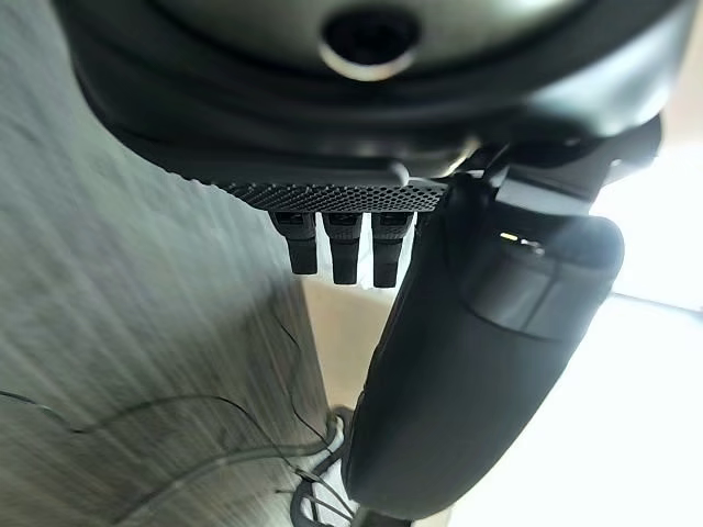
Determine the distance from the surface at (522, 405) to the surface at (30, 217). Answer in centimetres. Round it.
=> ~75 centimetres.
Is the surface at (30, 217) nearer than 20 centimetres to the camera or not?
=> No.
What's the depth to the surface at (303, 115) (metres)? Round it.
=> ~0.05 metres.
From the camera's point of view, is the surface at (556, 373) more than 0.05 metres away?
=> Yes.
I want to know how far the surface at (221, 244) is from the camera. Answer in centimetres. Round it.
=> ~90 centimetres.
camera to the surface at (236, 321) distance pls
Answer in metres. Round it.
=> ~1.03 metres.
